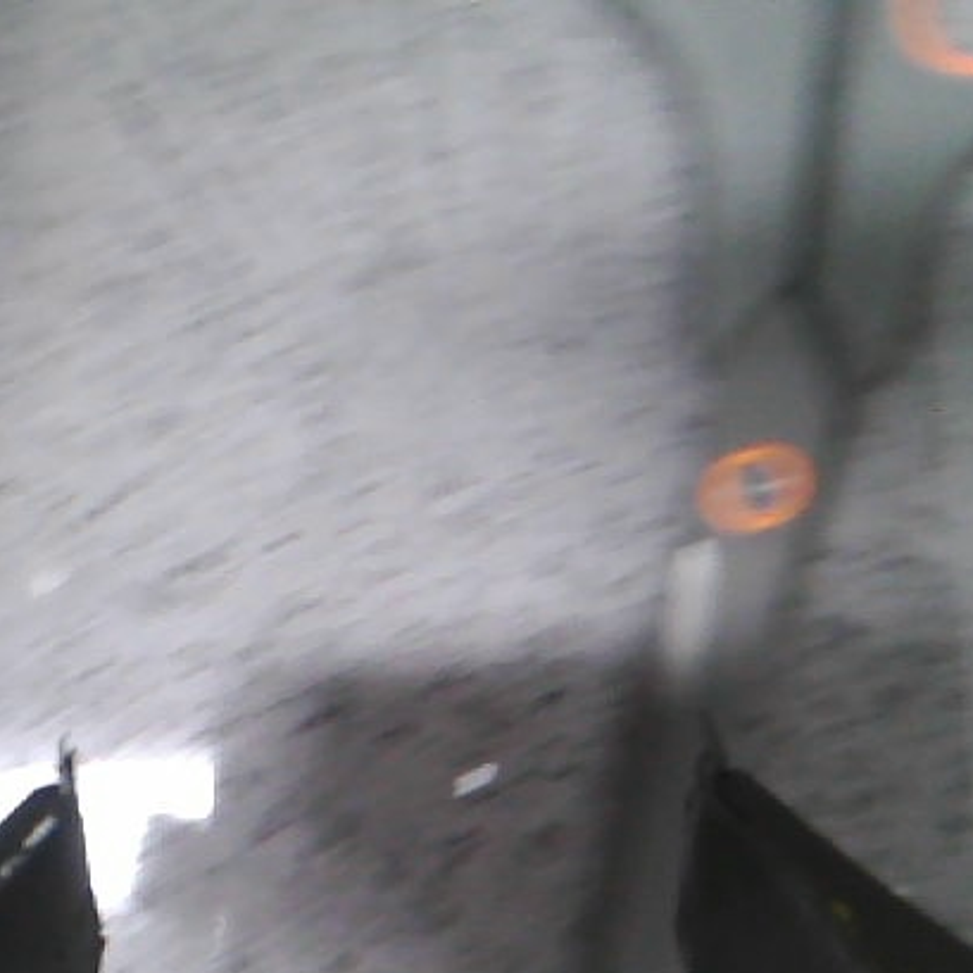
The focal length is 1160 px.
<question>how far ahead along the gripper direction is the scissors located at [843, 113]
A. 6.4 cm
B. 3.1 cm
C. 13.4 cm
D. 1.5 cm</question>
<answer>A</answer>
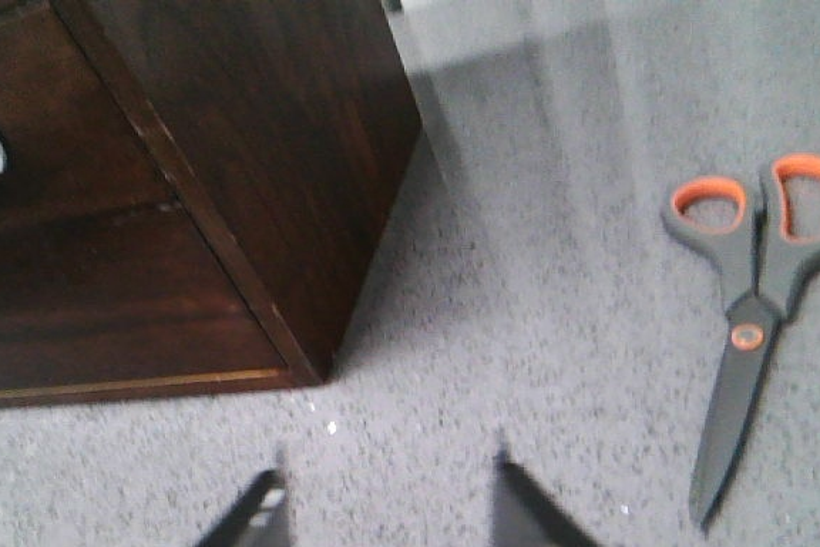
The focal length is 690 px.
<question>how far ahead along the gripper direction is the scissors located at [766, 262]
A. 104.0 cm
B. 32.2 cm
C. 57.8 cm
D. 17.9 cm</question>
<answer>D</answer>
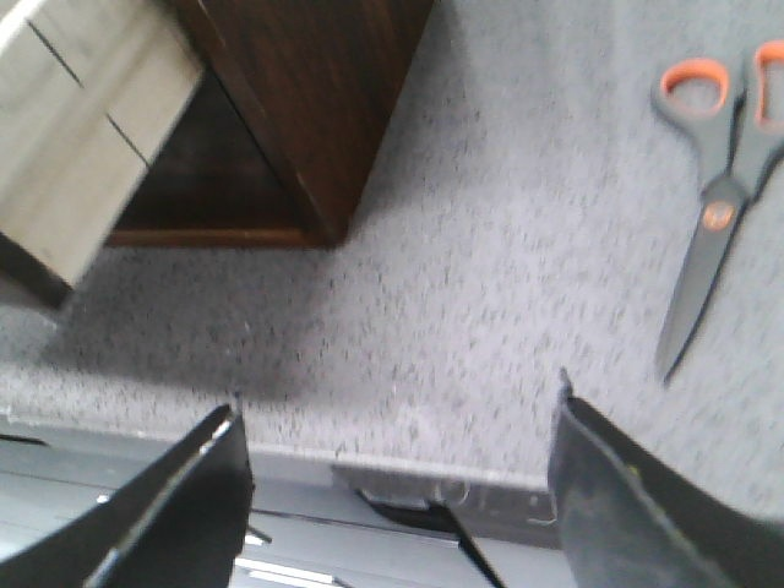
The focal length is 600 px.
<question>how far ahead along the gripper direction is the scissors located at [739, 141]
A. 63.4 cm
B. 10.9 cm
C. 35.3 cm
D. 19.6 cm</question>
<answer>D</answer>
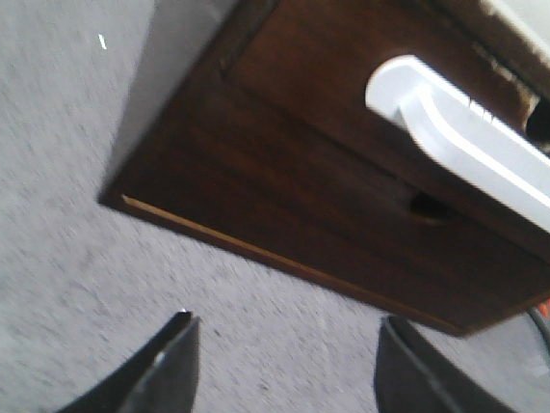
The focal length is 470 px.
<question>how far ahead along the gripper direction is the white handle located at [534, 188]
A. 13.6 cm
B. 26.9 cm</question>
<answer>A</answer>
